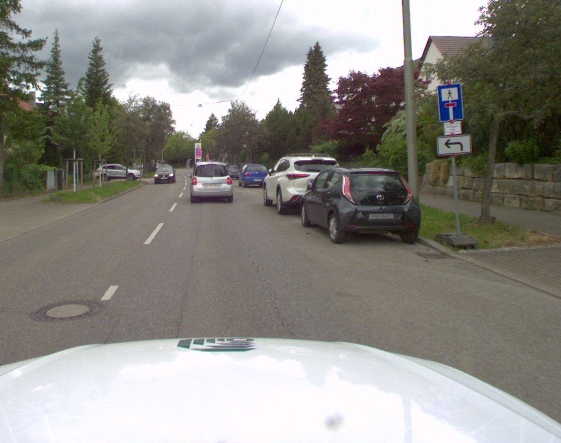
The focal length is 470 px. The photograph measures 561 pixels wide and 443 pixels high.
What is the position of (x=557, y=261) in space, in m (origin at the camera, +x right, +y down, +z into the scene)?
(3.95, 0.51, 7.68)

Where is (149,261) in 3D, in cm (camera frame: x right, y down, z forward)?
(-213, 63, 738)

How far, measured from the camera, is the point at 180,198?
68.9 ft

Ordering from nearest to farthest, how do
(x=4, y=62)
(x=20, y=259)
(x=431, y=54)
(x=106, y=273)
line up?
(x=106, y=273) → (x=20, y=259) → (x=4, y=62) → (x=431, y=54)

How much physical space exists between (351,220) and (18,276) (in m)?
5.72

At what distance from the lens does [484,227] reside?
1043 centimetres

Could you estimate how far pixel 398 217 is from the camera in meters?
9.08

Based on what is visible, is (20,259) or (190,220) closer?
(20,259)

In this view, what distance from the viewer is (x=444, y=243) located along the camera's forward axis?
9.00 meters

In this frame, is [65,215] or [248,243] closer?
[248,243]

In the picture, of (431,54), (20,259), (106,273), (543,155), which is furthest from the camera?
(431,54)

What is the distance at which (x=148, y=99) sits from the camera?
57.8 meters

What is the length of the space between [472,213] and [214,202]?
29.3 feet

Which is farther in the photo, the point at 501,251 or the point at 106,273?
the point at 501,251

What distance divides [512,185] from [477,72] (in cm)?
503

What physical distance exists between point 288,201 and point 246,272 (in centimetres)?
663

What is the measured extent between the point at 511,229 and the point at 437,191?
871 centimetres

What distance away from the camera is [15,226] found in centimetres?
1185

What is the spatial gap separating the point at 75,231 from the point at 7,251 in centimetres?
242

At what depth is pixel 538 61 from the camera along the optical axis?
10.2 metres

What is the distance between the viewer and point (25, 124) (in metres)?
19.2

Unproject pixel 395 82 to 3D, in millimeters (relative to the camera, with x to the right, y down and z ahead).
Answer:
(6109, -7571, 26153)

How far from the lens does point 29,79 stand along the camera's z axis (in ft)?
65.1
